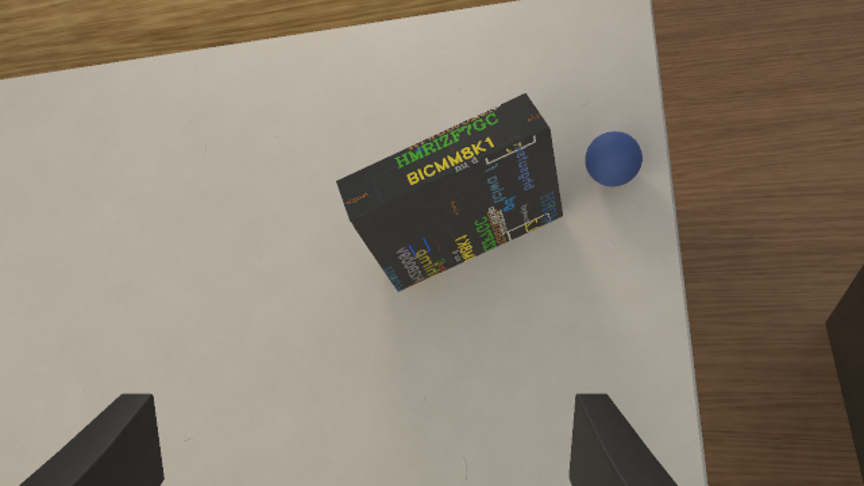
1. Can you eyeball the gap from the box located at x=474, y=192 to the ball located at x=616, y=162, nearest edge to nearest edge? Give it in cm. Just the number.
3
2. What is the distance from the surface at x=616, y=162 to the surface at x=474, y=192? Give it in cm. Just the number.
12
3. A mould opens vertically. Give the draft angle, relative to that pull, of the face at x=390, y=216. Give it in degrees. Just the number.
0
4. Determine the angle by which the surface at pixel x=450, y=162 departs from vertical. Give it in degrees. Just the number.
90
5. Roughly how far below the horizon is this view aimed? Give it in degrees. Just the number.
55
